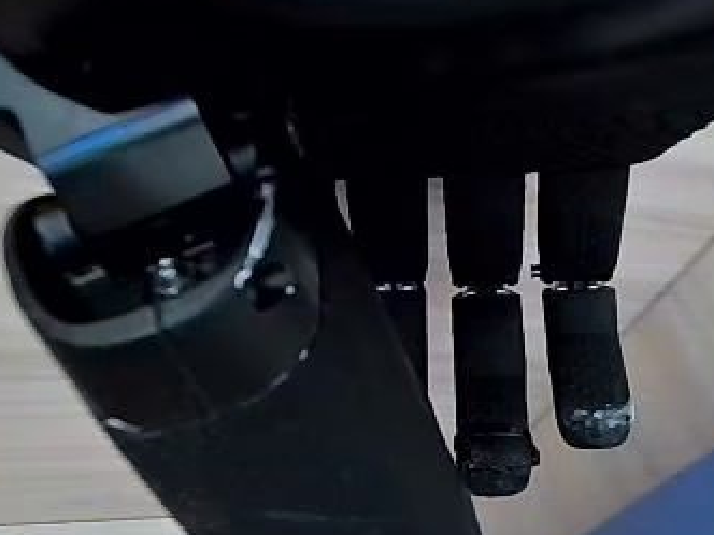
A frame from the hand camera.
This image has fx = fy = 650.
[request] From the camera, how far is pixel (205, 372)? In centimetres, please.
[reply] 6.1
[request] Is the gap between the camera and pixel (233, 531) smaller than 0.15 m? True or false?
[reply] true
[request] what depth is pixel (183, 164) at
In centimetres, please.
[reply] 5.8
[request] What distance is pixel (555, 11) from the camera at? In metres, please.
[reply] 0.051
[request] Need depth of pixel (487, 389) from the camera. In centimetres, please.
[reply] 15.2
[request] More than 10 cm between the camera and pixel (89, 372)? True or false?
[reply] false
